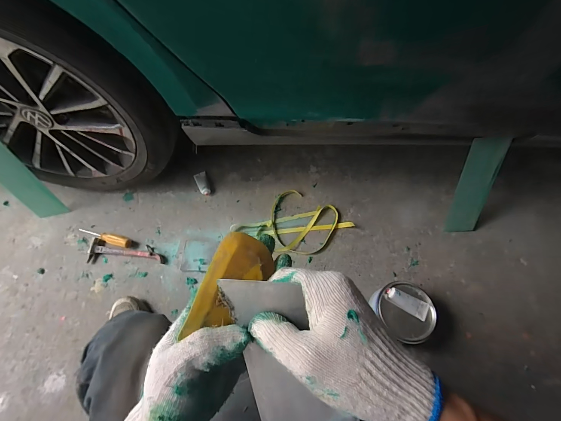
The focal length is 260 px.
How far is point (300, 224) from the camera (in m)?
0.859
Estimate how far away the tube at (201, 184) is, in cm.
94.9
